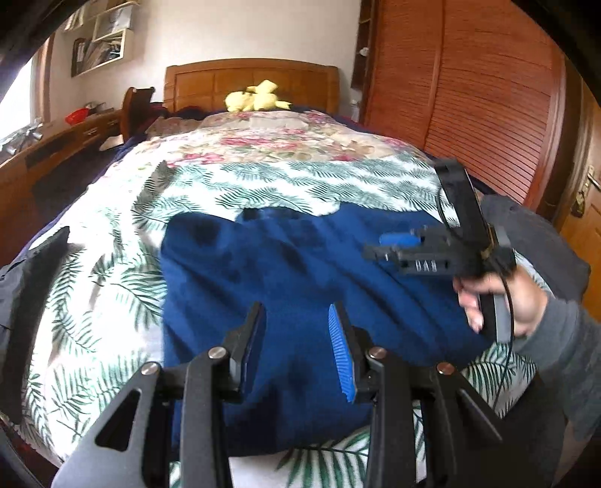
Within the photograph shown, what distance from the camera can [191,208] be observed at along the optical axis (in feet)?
1.40

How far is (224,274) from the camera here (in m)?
0.22

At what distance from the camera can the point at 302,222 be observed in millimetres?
377

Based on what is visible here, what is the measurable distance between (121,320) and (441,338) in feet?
1.11

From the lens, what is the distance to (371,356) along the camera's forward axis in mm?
75

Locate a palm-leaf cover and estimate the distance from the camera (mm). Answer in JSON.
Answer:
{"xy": [262, 187], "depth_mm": 523}

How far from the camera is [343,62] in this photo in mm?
1544

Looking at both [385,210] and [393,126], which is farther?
[393,126]

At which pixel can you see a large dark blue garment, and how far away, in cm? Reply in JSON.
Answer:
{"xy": [301, 285], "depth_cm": 22.0}

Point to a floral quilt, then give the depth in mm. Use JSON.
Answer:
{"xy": [281, 138], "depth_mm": 1013}

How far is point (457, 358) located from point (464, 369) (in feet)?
0.10

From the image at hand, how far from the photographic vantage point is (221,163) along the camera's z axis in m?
0.64

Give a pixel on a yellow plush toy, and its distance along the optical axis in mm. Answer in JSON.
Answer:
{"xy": [259, 99], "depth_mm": 1392}

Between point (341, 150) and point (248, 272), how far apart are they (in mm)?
791

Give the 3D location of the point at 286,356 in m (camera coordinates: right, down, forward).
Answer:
(-0.010, 0.086, 0.171)

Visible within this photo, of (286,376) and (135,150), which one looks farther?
(135,150)

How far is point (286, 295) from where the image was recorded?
0.22 metres

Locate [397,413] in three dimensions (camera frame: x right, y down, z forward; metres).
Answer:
(0.028, 0.046, 0.048)

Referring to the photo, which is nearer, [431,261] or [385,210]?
[431,261]

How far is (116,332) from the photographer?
0.580ft

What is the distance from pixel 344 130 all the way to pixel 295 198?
96.6 centimetres

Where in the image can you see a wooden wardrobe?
[469,93]
